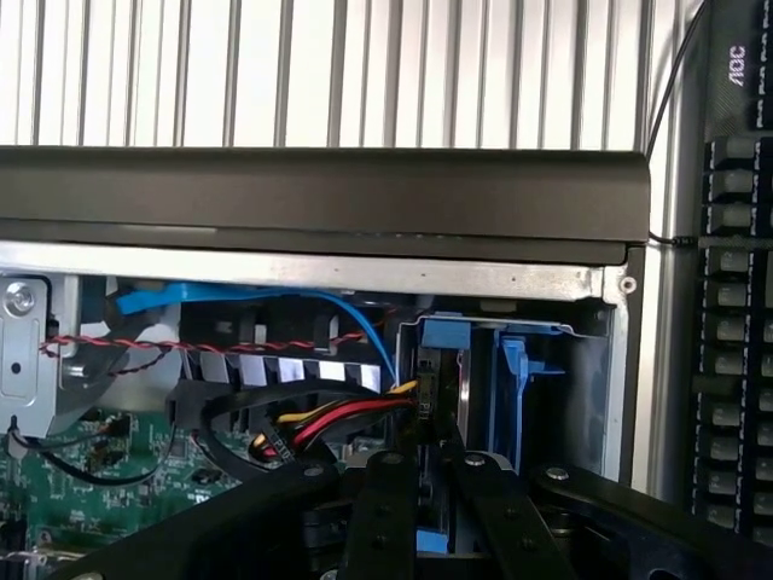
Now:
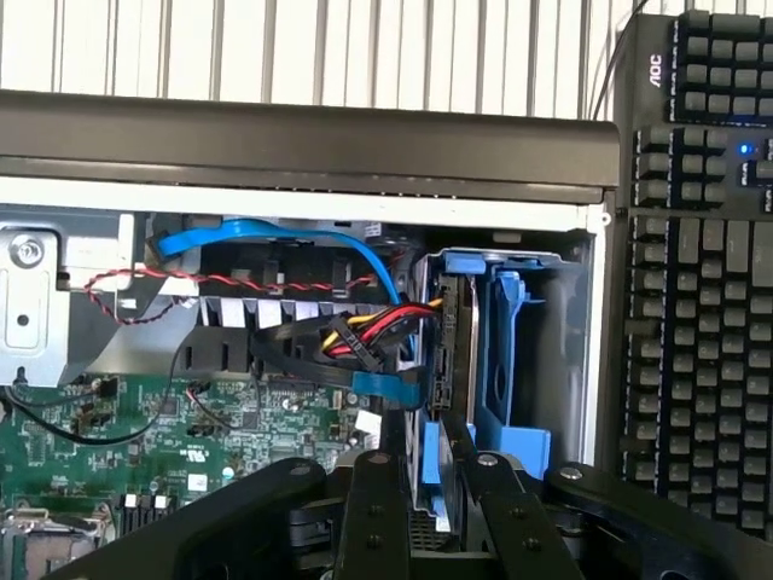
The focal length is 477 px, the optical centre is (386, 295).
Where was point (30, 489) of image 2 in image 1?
[52, 522]
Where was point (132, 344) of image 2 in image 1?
[147, 380]
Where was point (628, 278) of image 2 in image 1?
[697, 324]
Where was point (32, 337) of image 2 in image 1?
[23, 386]
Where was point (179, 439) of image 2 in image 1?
[187, 482]
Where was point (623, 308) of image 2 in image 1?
[691, 362]
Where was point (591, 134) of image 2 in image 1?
[614, 174]
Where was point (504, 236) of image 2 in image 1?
[493, 304]
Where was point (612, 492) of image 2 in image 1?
on the gripper
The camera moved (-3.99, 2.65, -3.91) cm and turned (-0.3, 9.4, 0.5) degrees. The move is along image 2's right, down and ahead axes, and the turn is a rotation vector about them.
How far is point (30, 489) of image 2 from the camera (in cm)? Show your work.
Same point in image 1: (52, 522)
Lens distortion: small
Without the rotation = (52, 522) rotated by (0.3, -9.4, -0.5) degrees = (-77, 555)
Shift in x = -77 - 30 = -107 px
Pixels from centre = -77 - 386 = -463 px
Depth = (focal length · move right - pixels from centre · move ahead) / shift = (477 · (-3.99) - (-463) · (-3.91)) / (-107) = (-1903.23 - 1810.33) / (-107) = -3713.56 / (-107) = 34.7 cm
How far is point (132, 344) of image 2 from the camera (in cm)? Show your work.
Same point in image 1: (147, 380)
Lens distortion: small
Without the rotation = (147, 380) rotated by (0.3, -9.4, -0.5) degrees = (40, 389)
Shift in x = 40 - 132 = -92 px
Pixels from centre = 40 - 386 = -346 px
Depth = (focal length · move right - pixels from centre · move ahead) / shift = (477 · (-3.99) - (-346) · (-3.91)) / (-92) = (-1903.23 - 1352.86) / (-92) = -3256.09 / (-92) = 35.4 cm
